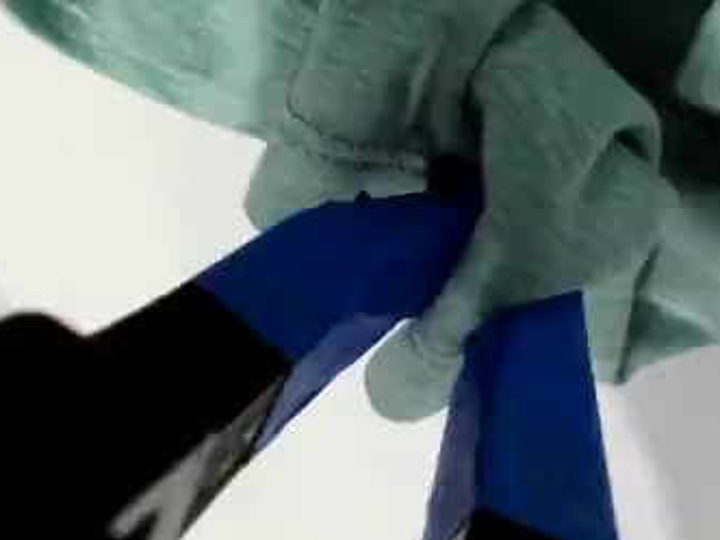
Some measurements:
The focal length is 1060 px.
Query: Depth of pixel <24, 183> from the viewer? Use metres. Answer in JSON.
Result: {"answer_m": 0.269}
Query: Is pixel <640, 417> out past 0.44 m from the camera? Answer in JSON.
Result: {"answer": false}
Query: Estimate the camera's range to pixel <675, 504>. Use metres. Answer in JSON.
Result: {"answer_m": 0.203}
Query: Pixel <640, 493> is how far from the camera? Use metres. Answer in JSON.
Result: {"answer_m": 0.206}
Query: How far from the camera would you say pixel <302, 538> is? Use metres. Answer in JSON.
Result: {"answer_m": 0.271}
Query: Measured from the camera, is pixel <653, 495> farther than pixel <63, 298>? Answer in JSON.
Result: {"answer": false}
